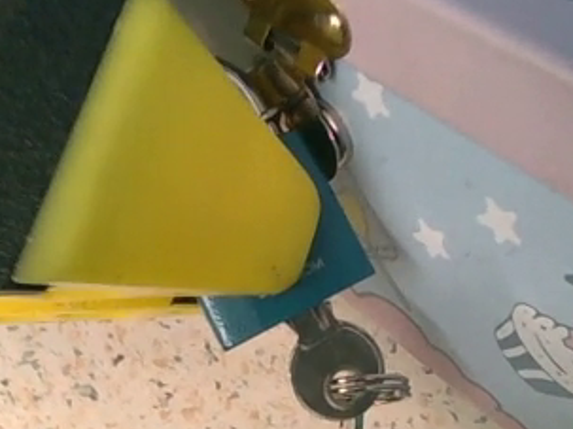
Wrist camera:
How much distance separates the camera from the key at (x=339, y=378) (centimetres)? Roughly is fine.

11 centimetres

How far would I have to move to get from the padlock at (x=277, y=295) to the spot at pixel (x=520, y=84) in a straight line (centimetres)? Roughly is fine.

4 centimetres

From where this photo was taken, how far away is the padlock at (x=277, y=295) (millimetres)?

101 millimetres

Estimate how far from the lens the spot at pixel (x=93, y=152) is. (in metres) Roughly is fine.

0.08 metres

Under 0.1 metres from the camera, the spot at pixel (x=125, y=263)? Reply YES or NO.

YES

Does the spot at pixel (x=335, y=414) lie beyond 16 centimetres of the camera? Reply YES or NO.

NO

